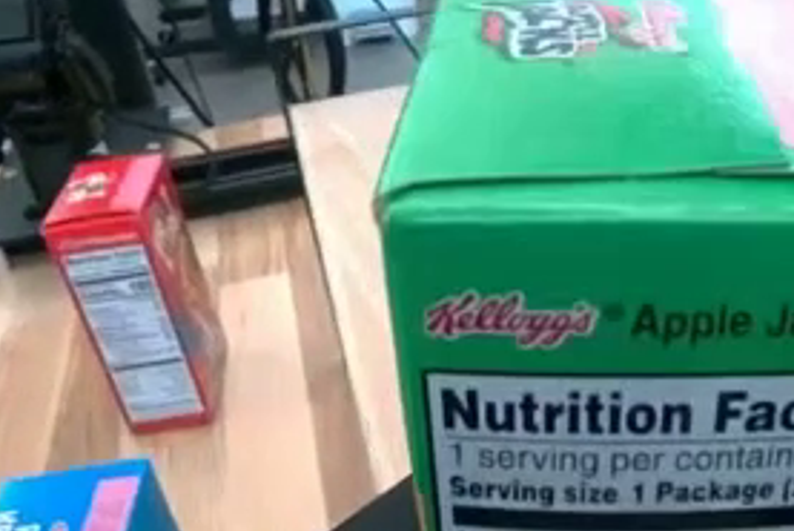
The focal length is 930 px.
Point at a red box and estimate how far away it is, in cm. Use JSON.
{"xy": [116, 233], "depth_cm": 41.7}
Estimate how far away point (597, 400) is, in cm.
7.4
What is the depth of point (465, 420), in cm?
7.6
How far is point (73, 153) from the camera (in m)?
0.651
